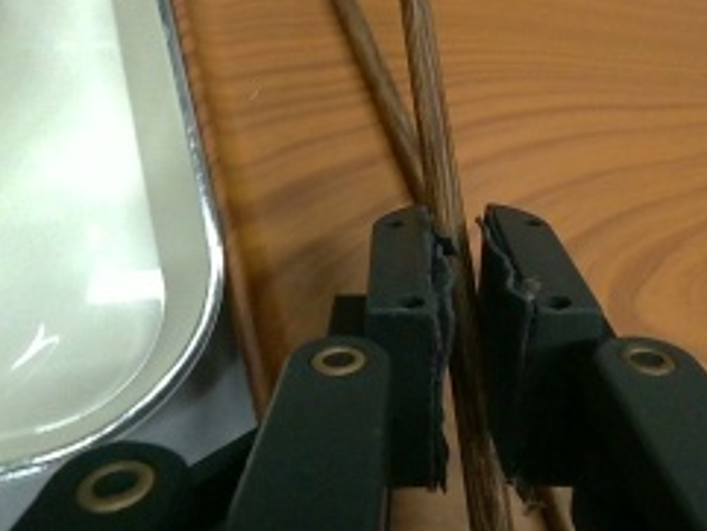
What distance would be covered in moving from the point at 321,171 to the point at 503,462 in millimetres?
72

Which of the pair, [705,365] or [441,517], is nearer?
[441,517]

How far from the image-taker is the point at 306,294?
12.0cm

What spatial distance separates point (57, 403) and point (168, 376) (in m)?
0.023

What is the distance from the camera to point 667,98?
17.2cm

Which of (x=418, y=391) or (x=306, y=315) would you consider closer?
(x=418, y=391)

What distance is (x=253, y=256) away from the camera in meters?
0.121

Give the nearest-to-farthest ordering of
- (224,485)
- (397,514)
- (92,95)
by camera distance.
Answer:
(224,485) → (397,514) → (92,95)

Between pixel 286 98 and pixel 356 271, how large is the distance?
0.140 feet

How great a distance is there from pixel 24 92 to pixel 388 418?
10.3 centimetres

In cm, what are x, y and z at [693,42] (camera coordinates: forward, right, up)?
(18.6, 10.5, 6.9)

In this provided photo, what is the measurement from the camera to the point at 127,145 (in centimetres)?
12.6

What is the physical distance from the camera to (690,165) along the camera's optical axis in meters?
0.163

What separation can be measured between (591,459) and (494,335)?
0.068ft

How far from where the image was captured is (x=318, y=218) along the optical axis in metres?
0.127

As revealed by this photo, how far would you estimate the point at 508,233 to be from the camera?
93 mm

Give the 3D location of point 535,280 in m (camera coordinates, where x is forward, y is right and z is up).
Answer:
(0.079, 0.023, -0.002)

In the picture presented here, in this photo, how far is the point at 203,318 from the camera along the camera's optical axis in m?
0.099

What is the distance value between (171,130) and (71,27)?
4.1 centimetres

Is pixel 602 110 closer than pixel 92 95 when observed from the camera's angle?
No

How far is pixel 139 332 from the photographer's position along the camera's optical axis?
112 millimetres

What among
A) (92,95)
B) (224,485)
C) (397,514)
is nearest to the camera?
(224,485)

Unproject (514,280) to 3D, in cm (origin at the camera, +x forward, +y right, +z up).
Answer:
(8.2, 2.1, -0.2)
